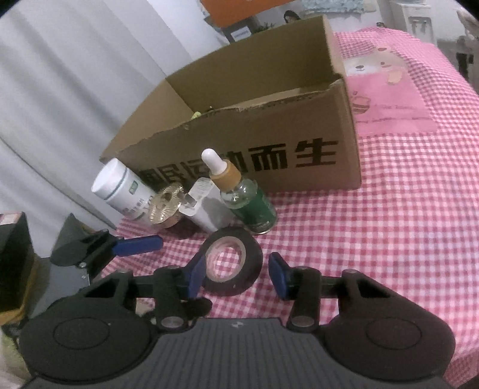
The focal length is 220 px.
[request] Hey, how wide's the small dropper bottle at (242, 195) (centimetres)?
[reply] 2.7 cm
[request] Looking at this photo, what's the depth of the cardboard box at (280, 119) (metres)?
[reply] 0.137 m
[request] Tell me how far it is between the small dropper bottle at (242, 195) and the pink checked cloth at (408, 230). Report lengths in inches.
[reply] 5.3 in
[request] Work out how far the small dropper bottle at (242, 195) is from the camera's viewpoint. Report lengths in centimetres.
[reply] 16.8 cm
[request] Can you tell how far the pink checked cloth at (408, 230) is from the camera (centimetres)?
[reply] 13.5 cm
